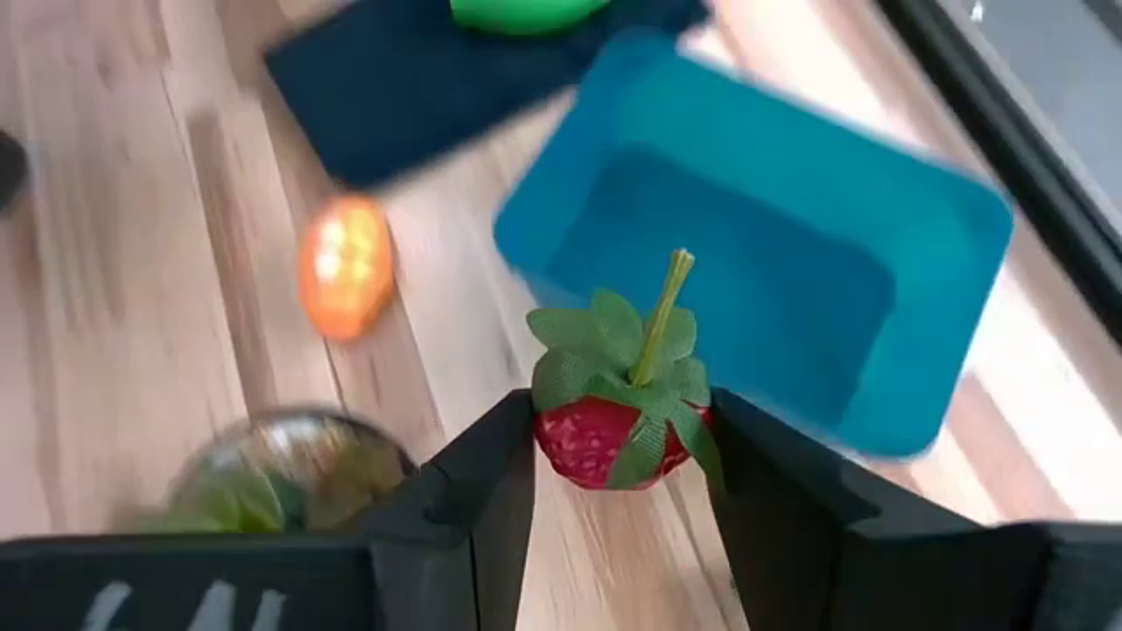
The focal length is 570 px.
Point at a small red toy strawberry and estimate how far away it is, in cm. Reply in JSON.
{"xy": [621, 384], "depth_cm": 9.5}
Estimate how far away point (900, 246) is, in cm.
28.1
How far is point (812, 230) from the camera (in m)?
0.300
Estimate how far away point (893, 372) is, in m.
0.256
